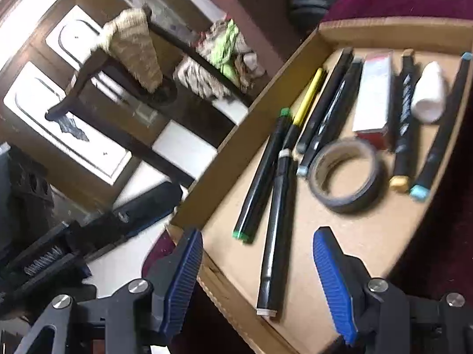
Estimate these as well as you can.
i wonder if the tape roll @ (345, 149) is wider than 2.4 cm Yes
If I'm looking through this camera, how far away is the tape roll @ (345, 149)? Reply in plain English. From the lens, the tape roll @ (345, 149) is about 8.3 in away.
